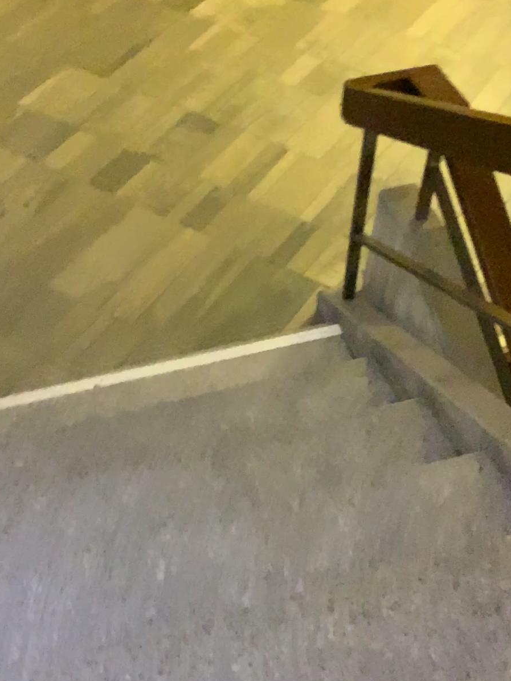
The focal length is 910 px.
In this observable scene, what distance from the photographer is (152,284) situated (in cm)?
362

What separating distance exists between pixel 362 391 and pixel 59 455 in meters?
0.95

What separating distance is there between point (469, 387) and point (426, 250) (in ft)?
2.35

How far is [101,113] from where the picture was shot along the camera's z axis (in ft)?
14.6

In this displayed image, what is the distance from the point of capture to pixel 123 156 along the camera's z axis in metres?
4.21

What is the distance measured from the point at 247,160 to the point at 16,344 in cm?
146

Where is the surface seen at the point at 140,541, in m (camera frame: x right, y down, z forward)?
(-0.29, 0.50, 2.23)

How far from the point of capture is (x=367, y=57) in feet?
15.8

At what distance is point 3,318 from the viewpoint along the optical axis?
346cm

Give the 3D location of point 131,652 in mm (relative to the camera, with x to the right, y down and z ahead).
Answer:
(-254, 641, 1838)

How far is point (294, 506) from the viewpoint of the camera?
2.29 meters

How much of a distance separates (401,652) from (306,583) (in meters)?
0.29

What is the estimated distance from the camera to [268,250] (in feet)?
12.4

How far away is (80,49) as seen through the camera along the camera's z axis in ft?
16.0

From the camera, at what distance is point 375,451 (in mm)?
2490

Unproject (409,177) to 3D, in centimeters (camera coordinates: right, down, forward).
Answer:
(62, -66, 371)
